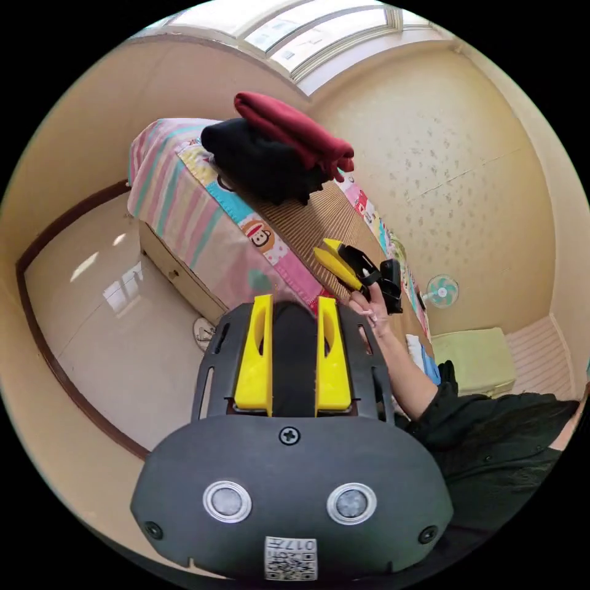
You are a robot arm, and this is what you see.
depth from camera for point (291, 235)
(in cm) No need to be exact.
41 centimeters.
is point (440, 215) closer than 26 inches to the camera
No.
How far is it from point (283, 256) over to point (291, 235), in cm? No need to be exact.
8 centimeters.
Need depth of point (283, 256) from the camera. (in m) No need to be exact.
0.37 meters.
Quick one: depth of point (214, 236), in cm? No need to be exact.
34 centimeters.
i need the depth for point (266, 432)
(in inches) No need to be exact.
2 inches.
